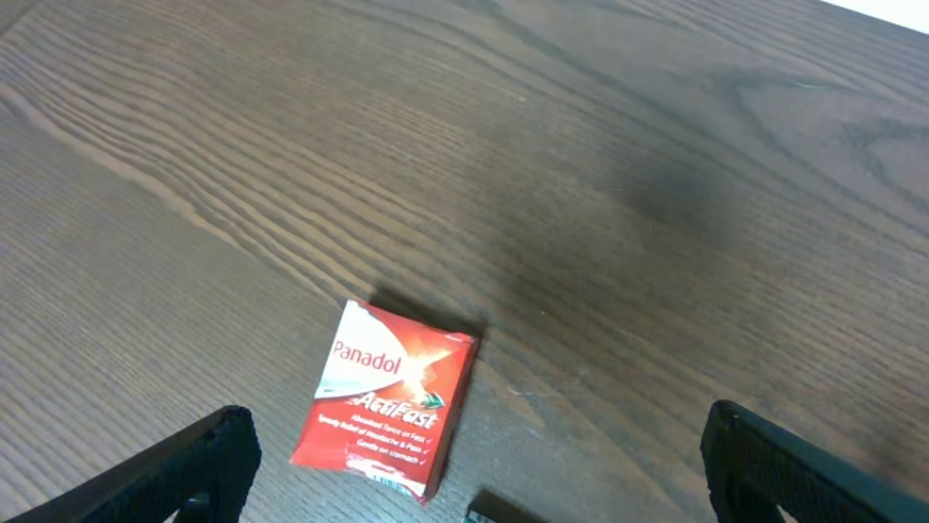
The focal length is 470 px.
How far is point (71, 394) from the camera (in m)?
0.28
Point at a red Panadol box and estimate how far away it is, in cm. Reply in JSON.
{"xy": [382, 419], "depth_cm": 22.8}
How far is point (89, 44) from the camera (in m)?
0.37
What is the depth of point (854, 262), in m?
0.27
